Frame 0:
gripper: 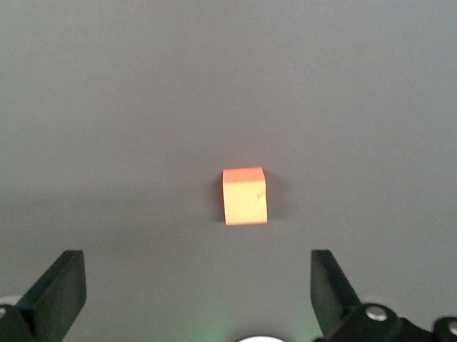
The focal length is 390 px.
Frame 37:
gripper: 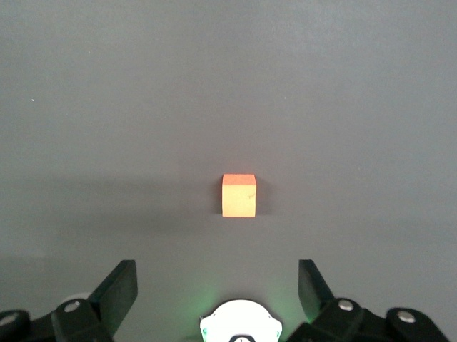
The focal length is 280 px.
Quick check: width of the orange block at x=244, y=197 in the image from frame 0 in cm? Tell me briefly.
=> I'd put it at 6 cm.
